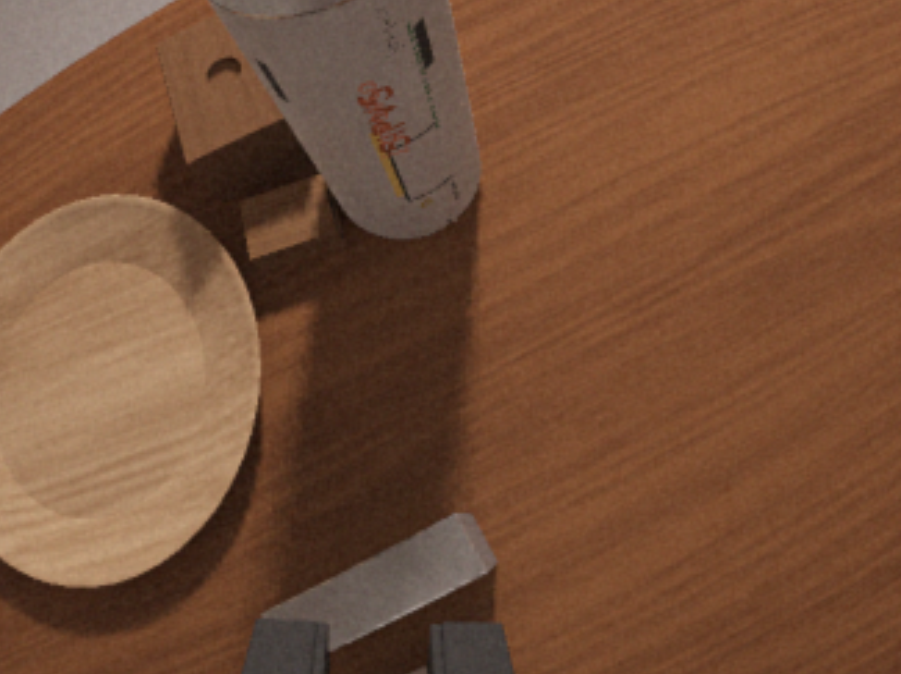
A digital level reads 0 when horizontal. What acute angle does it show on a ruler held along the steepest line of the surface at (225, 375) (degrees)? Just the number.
20
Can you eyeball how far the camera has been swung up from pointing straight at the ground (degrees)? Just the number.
16
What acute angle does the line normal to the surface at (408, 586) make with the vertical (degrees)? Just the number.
0
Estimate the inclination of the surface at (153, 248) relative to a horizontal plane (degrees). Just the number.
19
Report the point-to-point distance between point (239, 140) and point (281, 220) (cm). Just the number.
3
